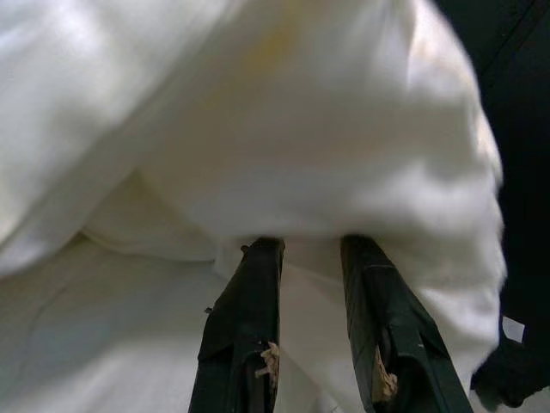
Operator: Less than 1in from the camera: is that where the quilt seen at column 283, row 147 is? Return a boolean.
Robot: False
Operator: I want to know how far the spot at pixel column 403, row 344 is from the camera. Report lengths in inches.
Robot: 2.5in
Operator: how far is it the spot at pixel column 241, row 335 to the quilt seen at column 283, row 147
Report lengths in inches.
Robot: 1.5in
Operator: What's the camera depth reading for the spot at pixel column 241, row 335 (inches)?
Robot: 2.6in
